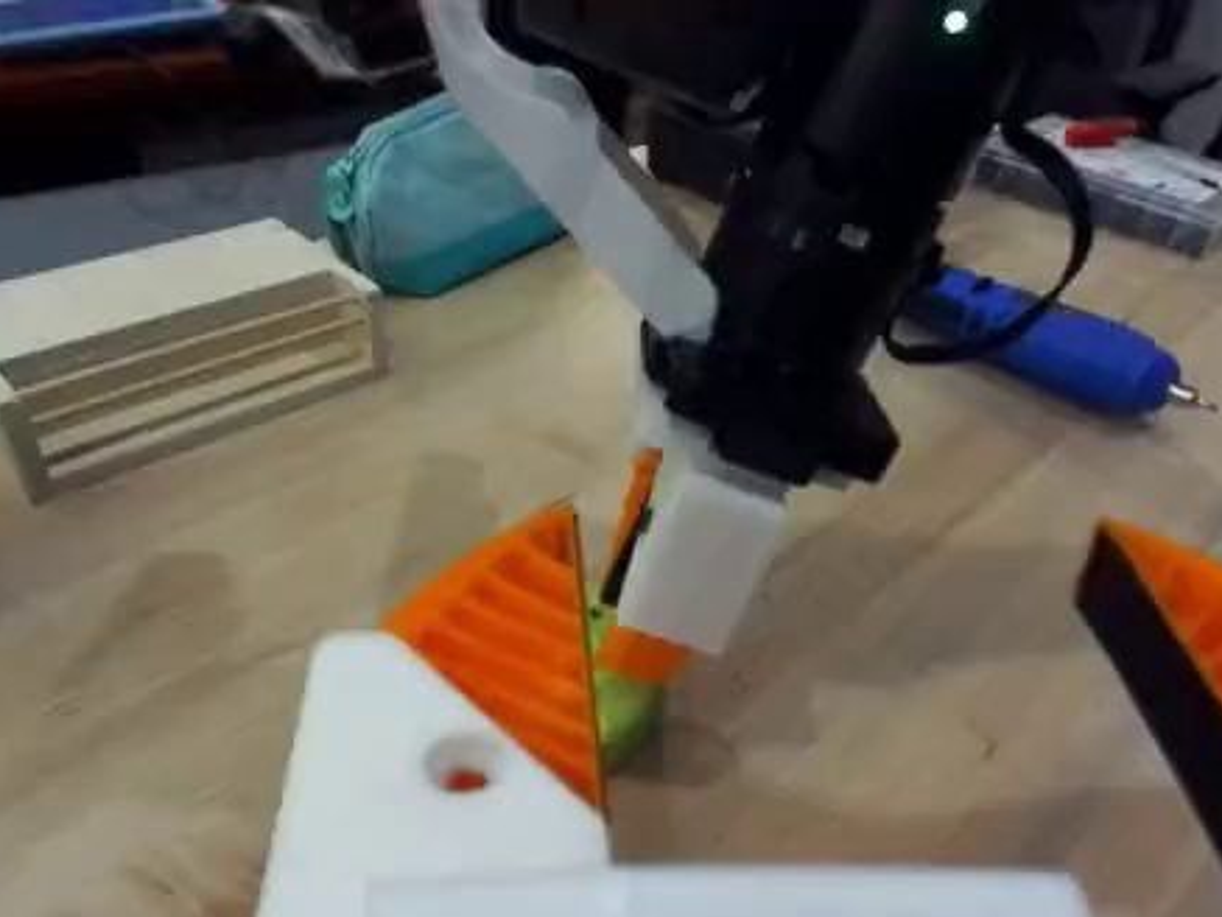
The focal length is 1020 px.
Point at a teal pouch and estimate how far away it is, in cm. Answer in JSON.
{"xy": [434, 211], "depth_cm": 61.4}
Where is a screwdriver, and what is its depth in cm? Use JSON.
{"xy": [1086, 359], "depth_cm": 54.5}
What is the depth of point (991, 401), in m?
0.567
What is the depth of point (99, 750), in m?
0.347
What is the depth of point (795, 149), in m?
0.264
